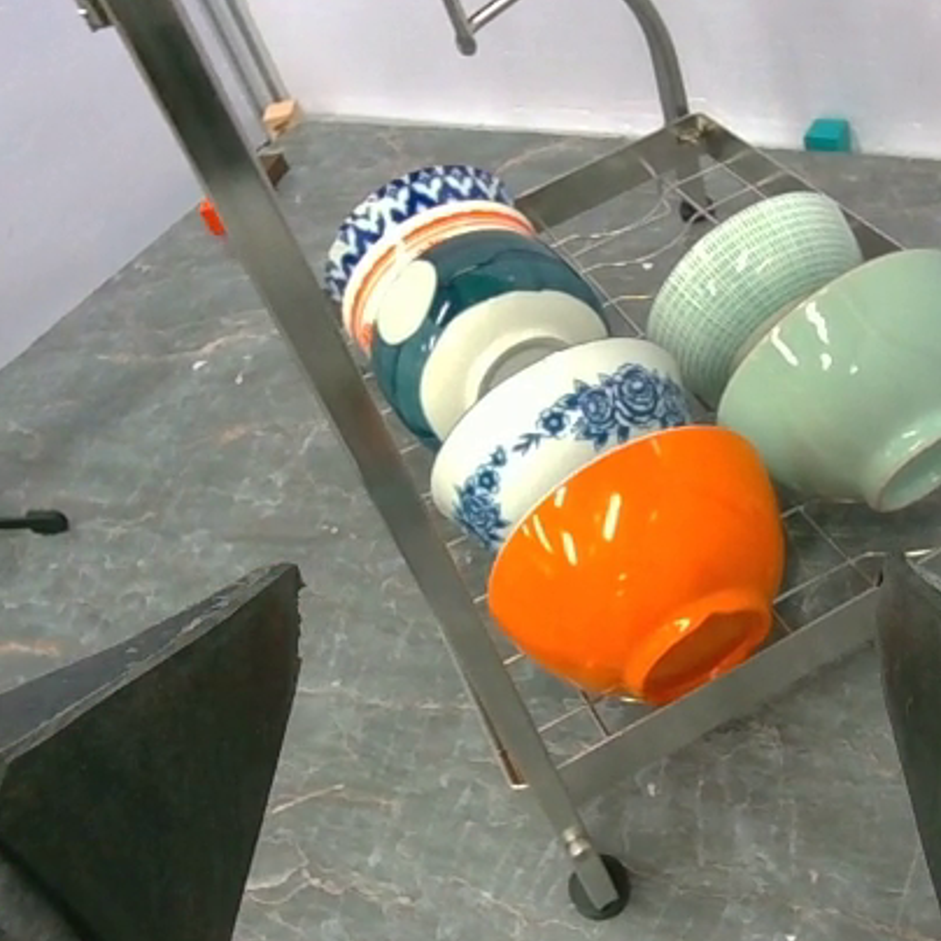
Check whether the racked orange bowl at column 639, row 567 measures more than 54 mm from side to side.
Answer: Yes
Which is farther out, the dish rack at column 660, row 201 or the racked orange bowl at column 639, row 567?
Answer: Seen from the camera, of the dish rack at column 660, row 201 and the racked orange bowl at column 639, row 567 the further one is the dish rack.
